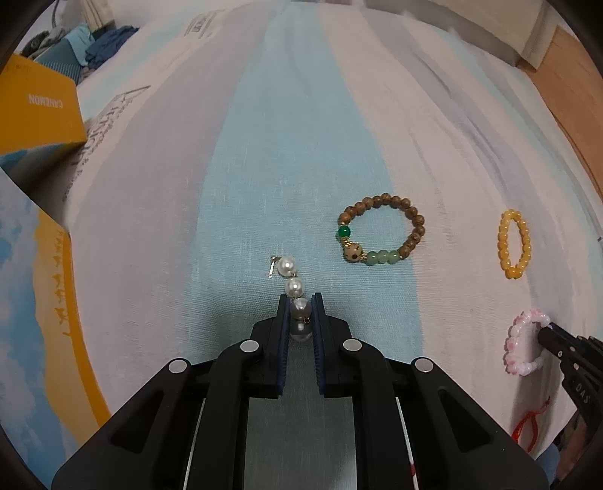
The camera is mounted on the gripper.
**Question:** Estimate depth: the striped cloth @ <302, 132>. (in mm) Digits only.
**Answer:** 196

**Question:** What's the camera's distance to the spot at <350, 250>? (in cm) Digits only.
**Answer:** 14.0

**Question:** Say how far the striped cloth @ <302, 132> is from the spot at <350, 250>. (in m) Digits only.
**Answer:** 0.125

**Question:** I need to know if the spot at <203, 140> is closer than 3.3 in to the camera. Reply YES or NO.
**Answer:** NO

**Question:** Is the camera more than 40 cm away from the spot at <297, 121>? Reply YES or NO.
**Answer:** NO

